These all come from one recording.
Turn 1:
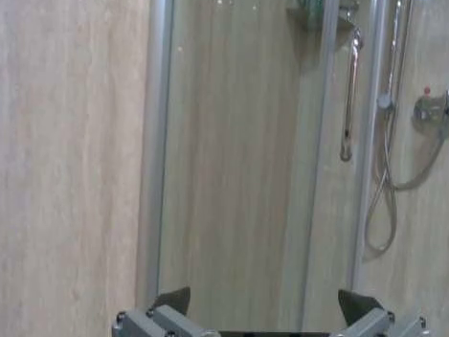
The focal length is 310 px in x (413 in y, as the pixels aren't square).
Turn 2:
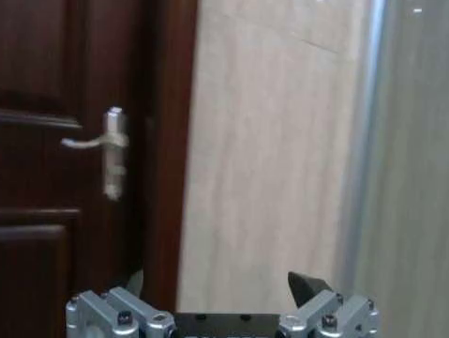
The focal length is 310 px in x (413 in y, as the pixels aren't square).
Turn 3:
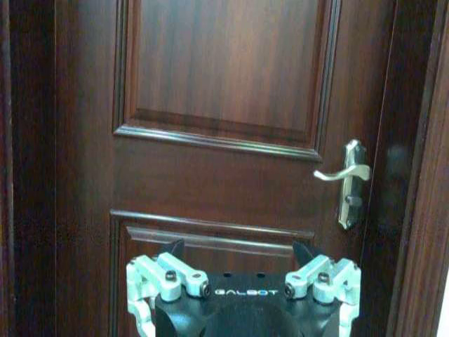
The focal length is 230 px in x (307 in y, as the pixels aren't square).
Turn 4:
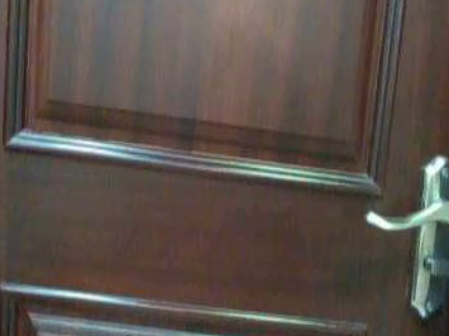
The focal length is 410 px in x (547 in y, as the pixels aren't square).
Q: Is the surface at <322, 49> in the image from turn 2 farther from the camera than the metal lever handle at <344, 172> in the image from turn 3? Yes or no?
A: yes
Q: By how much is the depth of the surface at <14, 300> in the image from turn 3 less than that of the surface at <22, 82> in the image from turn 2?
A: 13.1 cm
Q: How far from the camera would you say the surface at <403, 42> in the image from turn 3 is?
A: 42.6 cm
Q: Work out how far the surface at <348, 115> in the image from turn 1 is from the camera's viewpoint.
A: 50.2 cm
